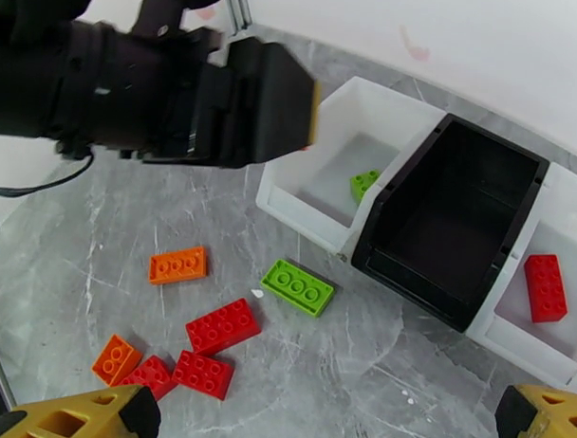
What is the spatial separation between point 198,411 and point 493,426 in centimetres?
25.9

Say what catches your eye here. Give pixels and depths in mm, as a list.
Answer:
- counter (361, 372): 322 mm
- red brick (545, 287): 303 mm

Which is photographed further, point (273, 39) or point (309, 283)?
point (273, 39)

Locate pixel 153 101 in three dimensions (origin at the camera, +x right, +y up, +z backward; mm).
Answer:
(-60, 51, -162)

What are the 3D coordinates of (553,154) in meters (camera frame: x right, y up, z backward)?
(0.339, 0.084, -0.421)

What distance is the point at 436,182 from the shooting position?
415 mm

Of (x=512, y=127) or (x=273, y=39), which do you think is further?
(x=273, y=39)

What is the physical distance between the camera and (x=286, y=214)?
0.393 metres

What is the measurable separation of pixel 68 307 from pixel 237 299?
0.716 feet

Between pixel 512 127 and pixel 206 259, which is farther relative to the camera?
pixel 512 127

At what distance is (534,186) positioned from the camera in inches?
12.07

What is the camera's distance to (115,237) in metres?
0.462

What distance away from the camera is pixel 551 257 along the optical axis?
0.317m

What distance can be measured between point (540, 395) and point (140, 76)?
0.180m

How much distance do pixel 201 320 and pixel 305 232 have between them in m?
0.129

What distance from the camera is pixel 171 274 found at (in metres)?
0.407

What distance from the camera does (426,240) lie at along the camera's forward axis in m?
0.384

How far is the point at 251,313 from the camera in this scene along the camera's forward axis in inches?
13.97
